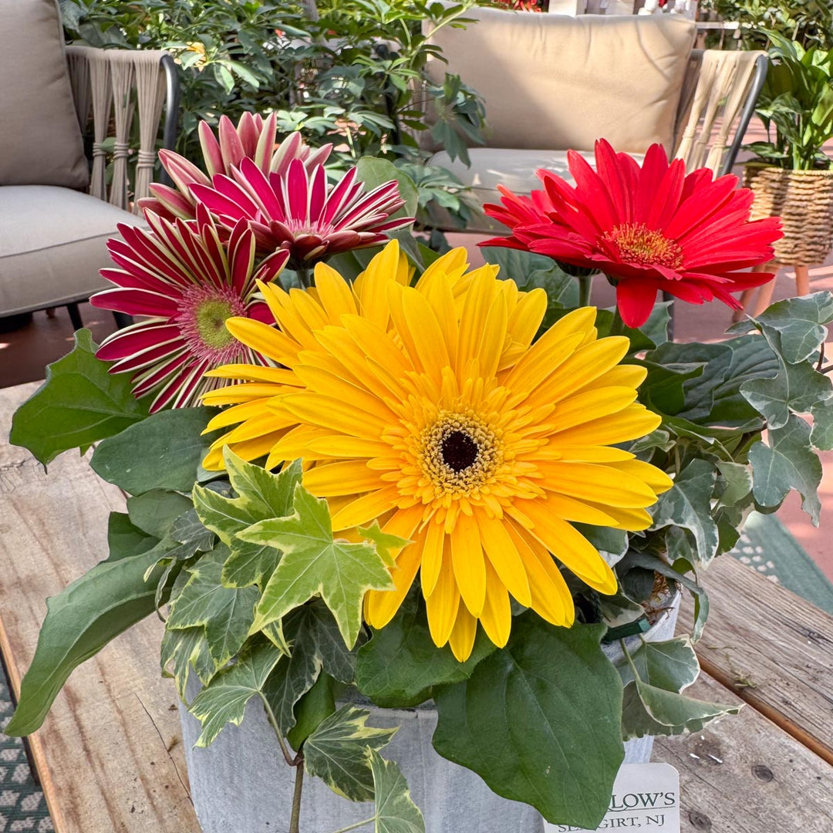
depth at the yellow pollen ring at (458, 453) (cm) ... 33.1
depth at the red gerbera daisy at (643, 229) (cm) ... 39.1
depth at the variegated ivy leaf at (315, 566) (cm) ... 30.9
depth at the surface at (677, 244) (cm) ... 38.7
depth at the surface at (500, 691) (cm) ... 35.0
depth at the yellow gerbera daisy at (452, 433) (cm) ... 33.5
